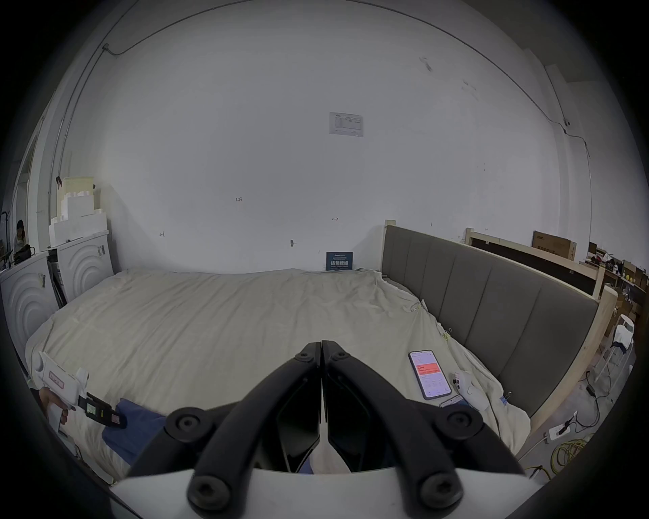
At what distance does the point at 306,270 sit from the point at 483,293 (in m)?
0.995

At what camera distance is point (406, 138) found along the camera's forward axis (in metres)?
1.090

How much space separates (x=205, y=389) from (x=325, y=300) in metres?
0.573

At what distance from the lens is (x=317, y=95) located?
3.098 feet

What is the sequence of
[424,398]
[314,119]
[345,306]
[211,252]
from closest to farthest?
[424,398] < [345,306] < [314,119] < [211,252]

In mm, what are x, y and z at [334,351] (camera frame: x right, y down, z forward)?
(5, 46, 91)

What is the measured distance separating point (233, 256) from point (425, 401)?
4.037 ft

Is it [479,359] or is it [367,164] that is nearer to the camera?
[479,359]

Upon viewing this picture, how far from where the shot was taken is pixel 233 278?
1041mm

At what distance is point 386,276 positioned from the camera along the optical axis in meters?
1.056

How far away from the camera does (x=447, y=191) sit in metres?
1.226

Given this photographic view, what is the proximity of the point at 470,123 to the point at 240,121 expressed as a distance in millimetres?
1844

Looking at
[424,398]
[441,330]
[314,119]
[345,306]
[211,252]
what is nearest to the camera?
[424,398]

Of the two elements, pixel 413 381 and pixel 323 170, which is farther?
pixel 323 170

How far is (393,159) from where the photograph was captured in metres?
1.125

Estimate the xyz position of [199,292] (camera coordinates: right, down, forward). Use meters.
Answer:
(-0.621, 0.160, 0.812)

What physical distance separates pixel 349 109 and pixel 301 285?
114.4 centimetres

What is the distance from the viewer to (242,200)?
108.2 centimetres

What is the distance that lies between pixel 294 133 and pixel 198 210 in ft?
2.574

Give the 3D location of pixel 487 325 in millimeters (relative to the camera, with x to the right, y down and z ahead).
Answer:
(437, 175, 372)

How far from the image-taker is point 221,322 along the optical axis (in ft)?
1.986

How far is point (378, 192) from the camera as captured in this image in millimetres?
1175

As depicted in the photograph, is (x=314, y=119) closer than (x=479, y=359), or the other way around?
(x=479, y=359)
